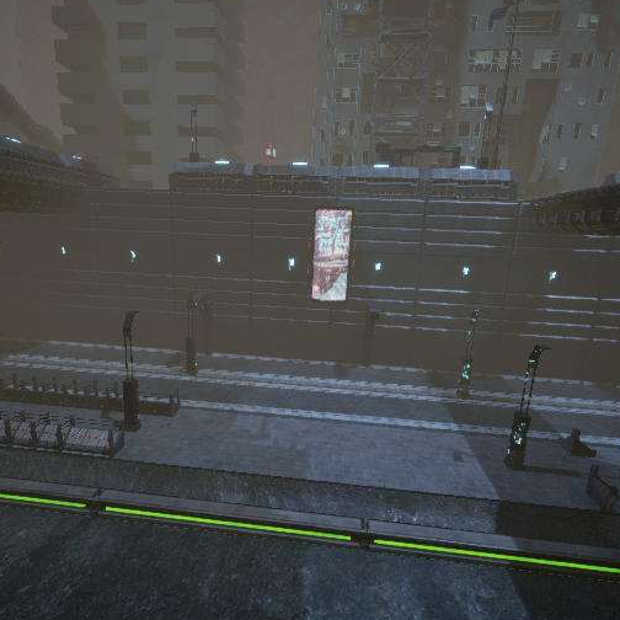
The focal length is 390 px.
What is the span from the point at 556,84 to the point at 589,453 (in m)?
35.6

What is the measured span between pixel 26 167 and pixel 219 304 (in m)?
14.4

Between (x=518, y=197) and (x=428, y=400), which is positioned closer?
(x=428, y=400)

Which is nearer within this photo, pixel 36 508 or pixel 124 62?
pixel 36 508

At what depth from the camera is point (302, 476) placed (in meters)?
15.7

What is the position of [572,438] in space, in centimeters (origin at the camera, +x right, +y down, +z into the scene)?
(1203, 594, 1839)

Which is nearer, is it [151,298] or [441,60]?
[151,298]

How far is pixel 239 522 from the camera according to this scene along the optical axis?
14082 millimetres

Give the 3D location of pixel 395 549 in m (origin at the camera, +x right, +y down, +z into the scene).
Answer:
(2.91, 8.25, 13.44)

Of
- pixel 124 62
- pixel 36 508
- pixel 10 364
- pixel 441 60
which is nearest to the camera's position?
pixel 36 508

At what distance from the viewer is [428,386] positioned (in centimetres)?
2589

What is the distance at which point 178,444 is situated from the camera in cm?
1744

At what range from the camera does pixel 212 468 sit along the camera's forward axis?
15.9 meters

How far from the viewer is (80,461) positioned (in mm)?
16148

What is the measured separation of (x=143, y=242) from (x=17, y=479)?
18576mm

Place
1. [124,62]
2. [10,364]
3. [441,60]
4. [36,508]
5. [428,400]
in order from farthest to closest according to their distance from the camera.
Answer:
[124,62]
[441,60]
[10,364]
[428,400]
[36,508]

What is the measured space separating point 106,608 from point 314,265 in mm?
21658

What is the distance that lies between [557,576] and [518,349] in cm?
1797

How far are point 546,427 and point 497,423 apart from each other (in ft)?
8.23

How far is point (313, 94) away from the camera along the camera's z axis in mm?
68934

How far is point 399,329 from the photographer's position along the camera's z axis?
28819 millimetres

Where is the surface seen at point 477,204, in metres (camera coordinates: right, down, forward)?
(11.10, -6.95, 26.79)

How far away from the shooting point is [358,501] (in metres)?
15.2
